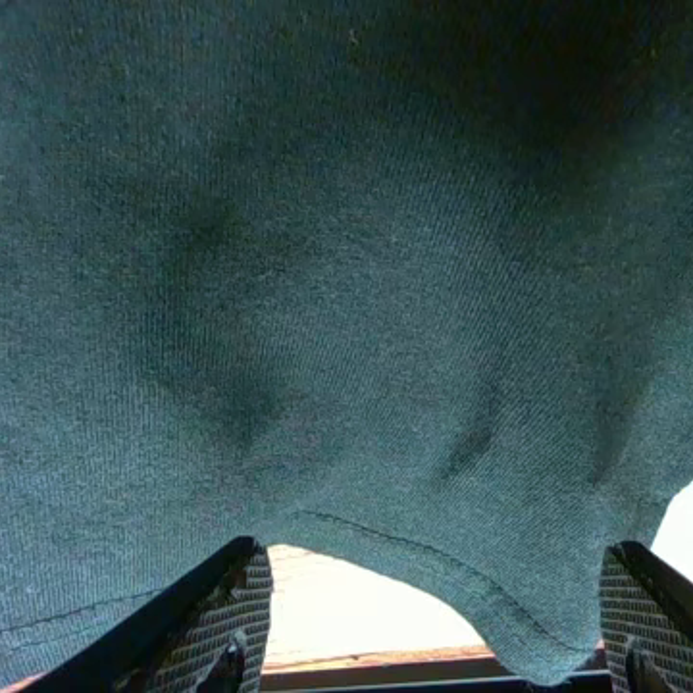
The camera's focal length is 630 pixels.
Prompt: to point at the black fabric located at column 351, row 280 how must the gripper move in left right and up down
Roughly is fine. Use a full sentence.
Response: Lining the jaws up with the black fabric located at column 351, row 280 requires a translation of 1 cm left and 4 cm up.

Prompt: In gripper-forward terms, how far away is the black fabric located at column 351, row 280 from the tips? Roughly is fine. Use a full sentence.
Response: Along where the gripper points, the separation between its tips and the black fabric located at column 351, row 280 is 2 cm.

